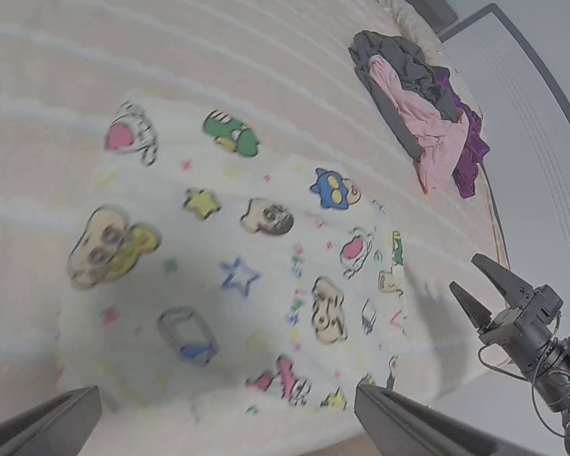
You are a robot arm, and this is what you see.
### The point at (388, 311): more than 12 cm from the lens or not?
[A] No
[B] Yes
[B] Yes

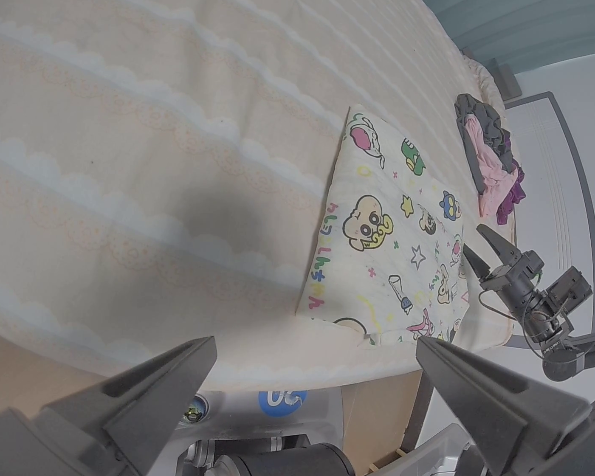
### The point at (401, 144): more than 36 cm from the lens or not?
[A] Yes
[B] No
[B] No

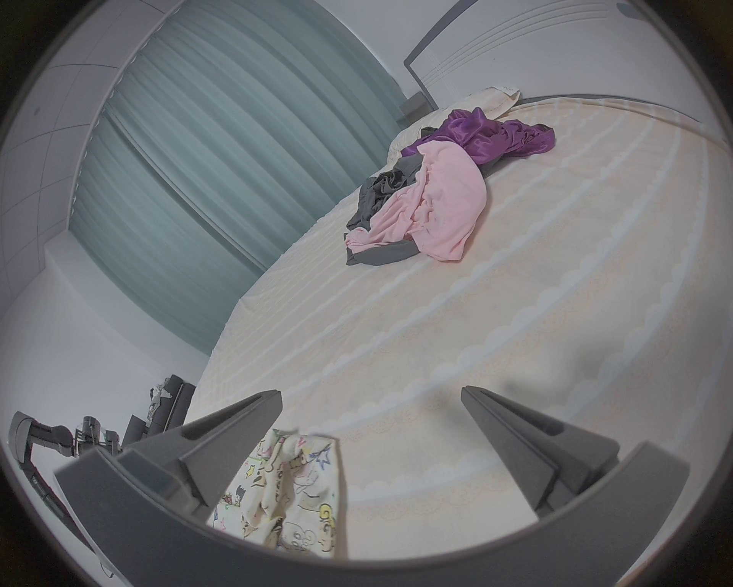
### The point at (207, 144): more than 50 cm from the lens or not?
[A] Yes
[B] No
[A] Yes

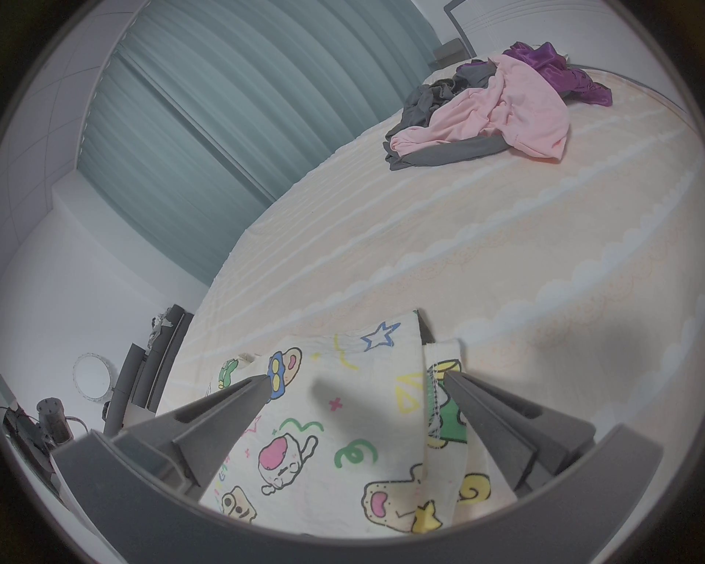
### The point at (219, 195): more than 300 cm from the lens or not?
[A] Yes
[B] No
[B] No

